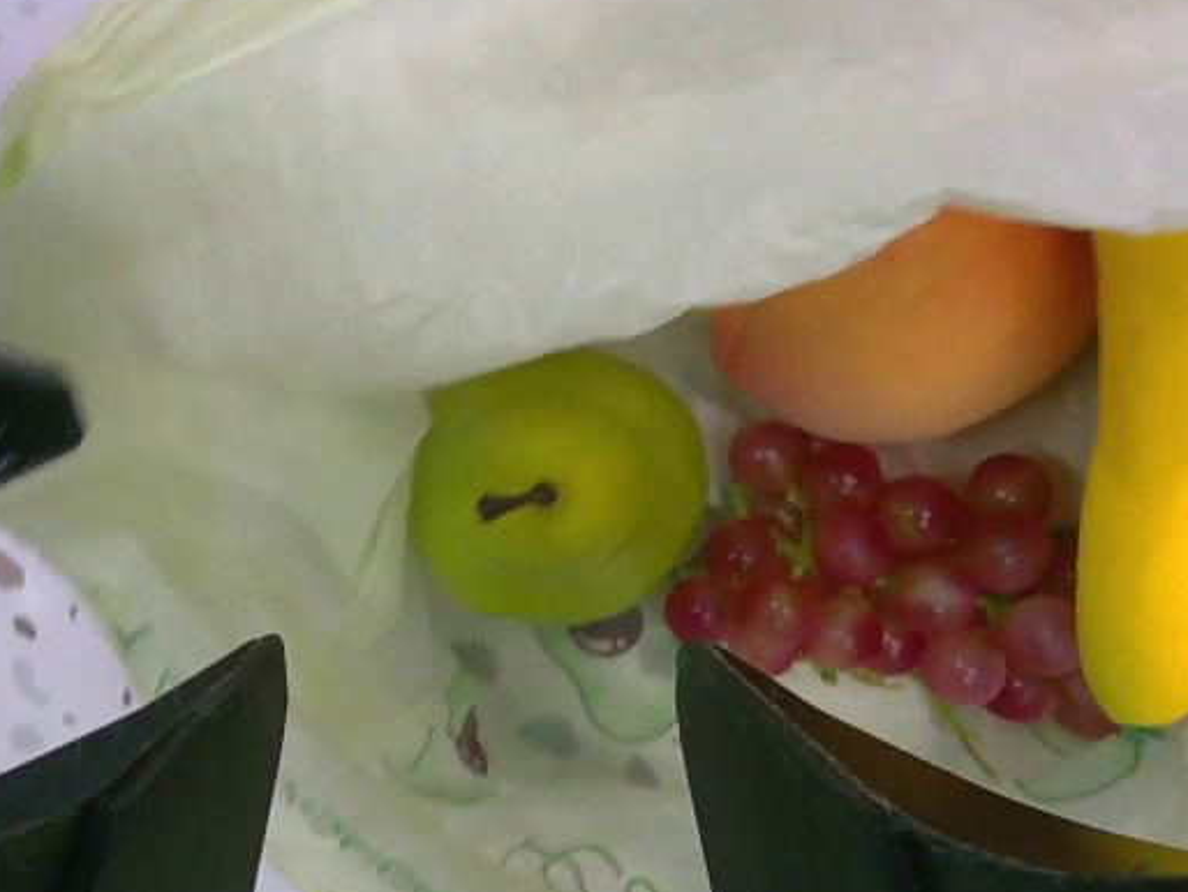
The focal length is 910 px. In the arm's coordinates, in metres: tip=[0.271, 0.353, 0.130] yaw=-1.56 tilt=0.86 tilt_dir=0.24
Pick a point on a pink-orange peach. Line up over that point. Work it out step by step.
Pink-orange peach: pixel (909, 320)
Going straight down, the gripper lands at: (556, 616)
Gap right in the image: about 0.074 m
Gap up in the image: about 0.062 m
Image right, in the arm's axes = (cos(yaw), sin(yaw)) = (cos(-1.56), sin(-1.56)) = (0.011, -1.000)
Image up, in the arm's axes = (-sin(yaw), cos(yaw)) = (1.000, 0.011)
Move = gap right * image right + gap up * image up = 0.074 * (0.011, -1.000) + 0.062 * (1.000, 0.011) = (0.063, -0.073) m
Target = tip + move = (0.271, 0.353) + (0.063, -0.073) = (0.334, 0.280) m
Distance to move = sqrt(0.063^2 + (-0.073)^2) = 0.096 m
Lined up to begin with (within 0.02 m)? 0.096 >= 0.02, so no
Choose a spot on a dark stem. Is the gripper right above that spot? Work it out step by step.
Dark stem: pixel (507, 504)
Going straight down, the gripper lands at: (556, 616)
Gap right in the image: about -0.008 m
Gap up in the image: about 0.026 m
Image right, in the arm's axes = (cos(yaw), sin(yaw)) = (cos(-1.56), sin(-1.56)) = (0.011, -1.000)
Image up, in the arm's axes = (-sin(yaw), cos(yaw)) = (1.000, 0.011)
Move = gap right * image right + gap up * image up = -0.008 * (0.011, -1.000) + 0.026 * (1.000, 0.011) = (0.026, 0.008) m
Target = tip + move = (0.271, 0.353) + (0.026, 0.008) = (0.297, 0.361) m
Distance to move = sqrt(0.026^2 + 0.008^2) = 0.027 m
Lined up (within 0.02 m)? 0.027 >= 0.02, so no
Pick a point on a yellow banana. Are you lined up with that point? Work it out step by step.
Yellow banana: pixel (1152, 491)
Going straight down, the gripper lands at: (556, 616)
Gap right in the image: about 0.106 m
Gap up in the image: about 0.028 m
Image right, in the arm's axes = (cos(yaw), sin(yaw)) = (cos(-1.56), sin(-1.56)) = (0.011, -1.000)
Image up, in the arm's axes = (-sin(yaw), cos(yaw)) = (1.000, 0.011)
Move = gap right * image right + gap up * image up = 0.106 * (0.011, -1.000) + 0.028 * (1.000, 0.011) = (0.029, -0.106) m
Target = tip + move = (0.271, 0.353) + (0.029, -0.106) = (0.300, 0.247) m
Distance to move = sqrt(0.029^2 + (-0.106)^2) = 0.110 m
Lined up (within 0.02 m)? 0.110 >= 0.02, so no
